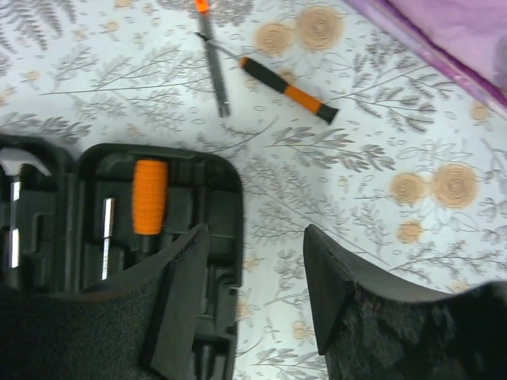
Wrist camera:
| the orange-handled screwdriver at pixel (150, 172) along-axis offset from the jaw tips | 9.4cm |
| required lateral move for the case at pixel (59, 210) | Left |
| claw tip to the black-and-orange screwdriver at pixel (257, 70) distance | 16.8cm |
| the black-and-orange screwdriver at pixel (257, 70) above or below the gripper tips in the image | Above |
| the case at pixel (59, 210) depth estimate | 25.7cm |
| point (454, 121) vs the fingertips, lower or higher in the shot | Higher |
